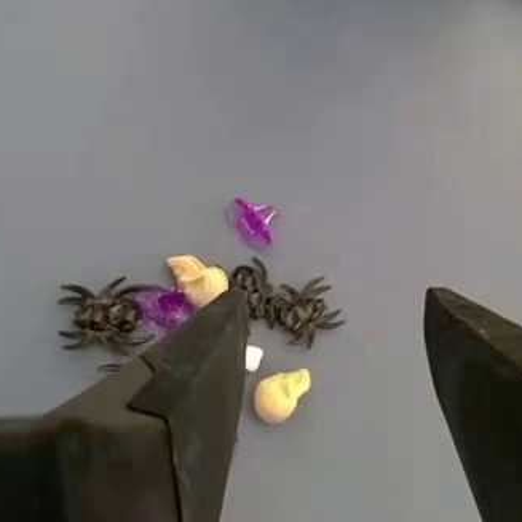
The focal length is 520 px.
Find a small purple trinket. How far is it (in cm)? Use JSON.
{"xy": [251, 217], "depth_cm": 21.7}
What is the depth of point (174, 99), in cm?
23.1
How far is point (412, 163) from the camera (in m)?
0.286
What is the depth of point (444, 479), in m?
0.214
